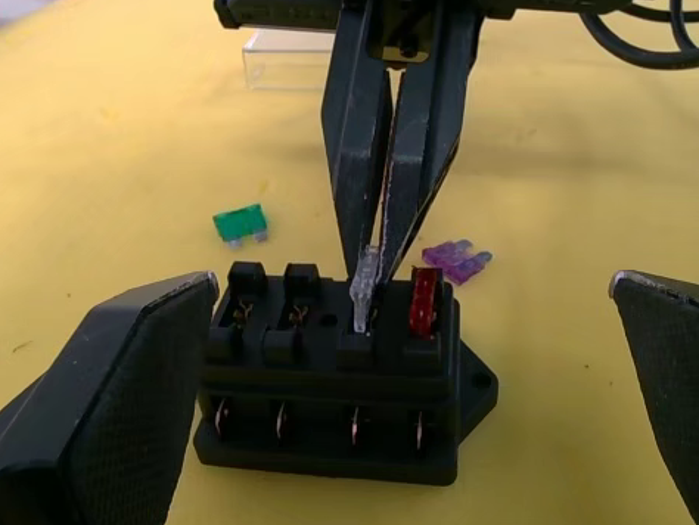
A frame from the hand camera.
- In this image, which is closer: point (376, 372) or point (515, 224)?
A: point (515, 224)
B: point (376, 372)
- B
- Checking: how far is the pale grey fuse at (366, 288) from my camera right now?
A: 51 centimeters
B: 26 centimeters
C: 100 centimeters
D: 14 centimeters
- D
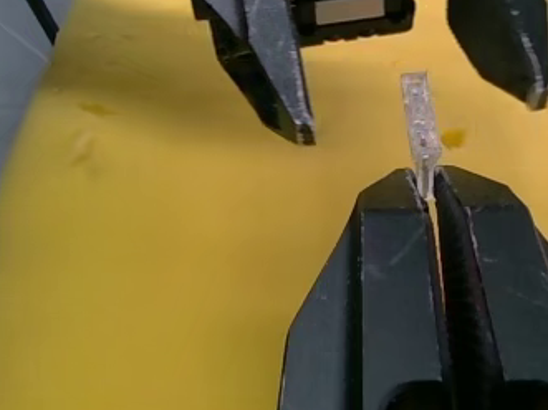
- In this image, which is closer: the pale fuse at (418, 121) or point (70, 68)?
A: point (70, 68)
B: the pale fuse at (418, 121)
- B
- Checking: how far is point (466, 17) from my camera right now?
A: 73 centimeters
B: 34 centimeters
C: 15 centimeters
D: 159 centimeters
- C
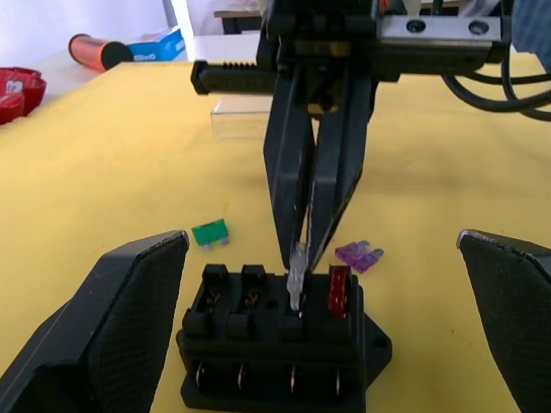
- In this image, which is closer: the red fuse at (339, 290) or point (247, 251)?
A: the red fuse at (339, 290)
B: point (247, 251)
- A
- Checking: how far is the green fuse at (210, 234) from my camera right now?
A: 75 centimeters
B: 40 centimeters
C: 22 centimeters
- C
